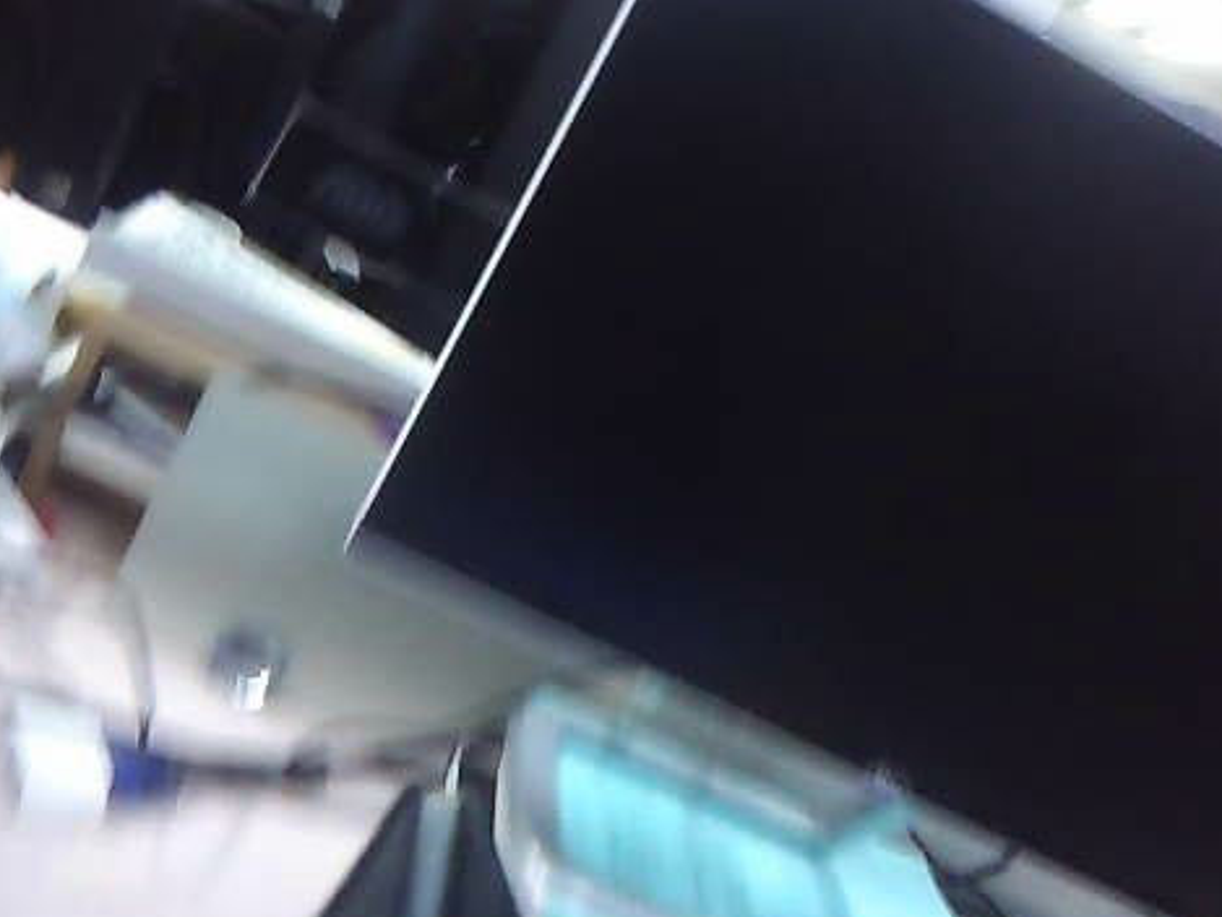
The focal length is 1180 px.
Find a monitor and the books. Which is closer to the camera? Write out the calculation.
Monitor: at (923, 407), depth ~ 48.7 cm
Books: at (699, 853), depth ~ 55.9 cm
Depths: 48.7 < 55.9
Closer: monitor
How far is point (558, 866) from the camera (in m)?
0.489
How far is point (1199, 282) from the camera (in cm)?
47.7
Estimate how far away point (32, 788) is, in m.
0.525
